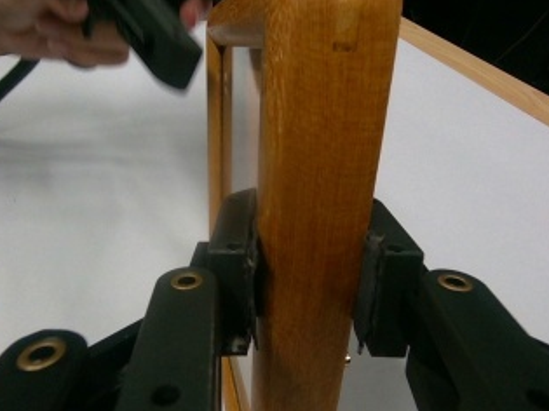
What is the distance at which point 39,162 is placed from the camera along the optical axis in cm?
32.4

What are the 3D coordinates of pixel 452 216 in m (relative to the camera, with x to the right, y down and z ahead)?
(0.136, 0.009, 0.294)

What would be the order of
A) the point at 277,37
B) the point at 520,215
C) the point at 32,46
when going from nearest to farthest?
the point at 277,37, the point at 32,46, the point at 520,215

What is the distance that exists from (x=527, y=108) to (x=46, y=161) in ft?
1.65

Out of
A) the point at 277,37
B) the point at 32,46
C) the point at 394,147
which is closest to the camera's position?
the point at 277,37

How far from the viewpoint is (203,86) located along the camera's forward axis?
16.41 inches

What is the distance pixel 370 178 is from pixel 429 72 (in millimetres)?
438

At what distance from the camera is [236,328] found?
7.6 cm

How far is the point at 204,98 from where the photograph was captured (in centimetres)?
40.0

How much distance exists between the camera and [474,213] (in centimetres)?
29.7

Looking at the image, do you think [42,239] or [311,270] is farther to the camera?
[42,239]

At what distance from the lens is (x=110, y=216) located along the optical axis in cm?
28.4

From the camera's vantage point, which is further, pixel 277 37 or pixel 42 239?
pixel 42 239

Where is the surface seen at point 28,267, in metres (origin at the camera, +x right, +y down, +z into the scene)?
(-0.167, 0.042, 0.250)

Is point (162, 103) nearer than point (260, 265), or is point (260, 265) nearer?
point (260, 265)

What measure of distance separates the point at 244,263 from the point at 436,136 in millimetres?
339

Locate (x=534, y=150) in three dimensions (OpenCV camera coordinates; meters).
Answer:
(0.239, -0.051, 0.355)

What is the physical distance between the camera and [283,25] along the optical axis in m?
0.06

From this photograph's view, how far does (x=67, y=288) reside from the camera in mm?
240

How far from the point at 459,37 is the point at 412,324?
1.63 m

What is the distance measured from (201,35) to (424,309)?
20.28 inches

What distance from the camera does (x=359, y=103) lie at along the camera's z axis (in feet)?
0.22

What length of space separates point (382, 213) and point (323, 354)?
0.04 meters
